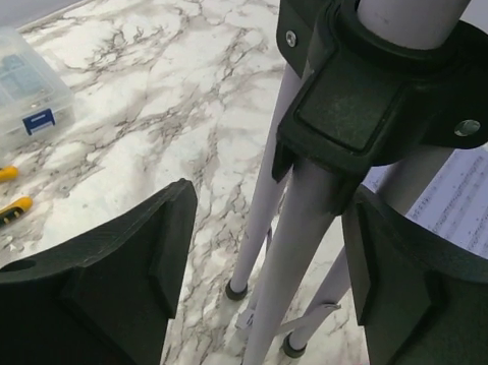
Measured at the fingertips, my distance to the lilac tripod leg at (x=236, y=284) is 9 inches.
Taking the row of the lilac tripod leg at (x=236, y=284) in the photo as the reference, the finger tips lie above it.
